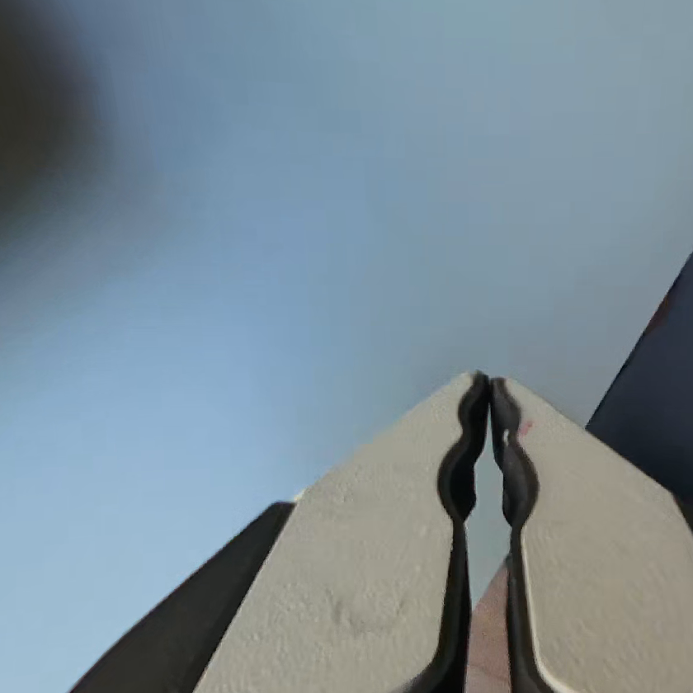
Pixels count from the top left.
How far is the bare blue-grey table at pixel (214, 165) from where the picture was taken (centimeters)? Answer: 18.3 centimeters.
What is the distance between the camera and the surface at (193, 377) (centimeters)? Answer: 18.4 centimeters.
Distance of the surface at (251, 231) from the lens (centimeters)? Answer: 18.4 centimeters.
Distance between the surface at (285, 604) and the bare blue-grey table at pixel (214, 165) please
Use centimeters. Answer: 13.0 centimeters.
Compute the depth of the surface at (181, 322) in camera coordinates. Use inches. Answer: 7.2 inches.
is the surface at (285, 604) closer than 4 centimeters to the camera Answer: Nope.
